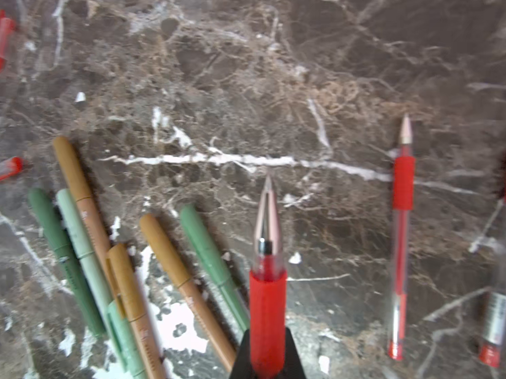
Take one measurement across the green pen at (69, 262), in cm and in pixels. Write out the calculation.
Physical size ≈ 13.8 cm
Endpoints: (33, 188), (103, 333)
Size in the image = √((103 - 33)² + (333 - 188)²) = 161 px
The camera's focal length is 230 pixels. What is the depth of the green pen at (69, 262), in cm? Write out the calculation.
Depth = focal length × physical size / size in the image = 230 × 13.8 / 161 = 19.7 cm
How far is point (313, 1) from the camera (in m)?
0.155
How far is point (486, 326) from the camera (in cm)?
12.8
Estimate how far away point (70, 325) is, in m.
0.214
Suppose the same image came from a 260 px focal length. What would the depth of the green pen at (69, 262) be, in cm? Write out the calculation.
Depth = focal length × physical size / size in the image = 260 × 13.8 / 161 = 22.3 cm
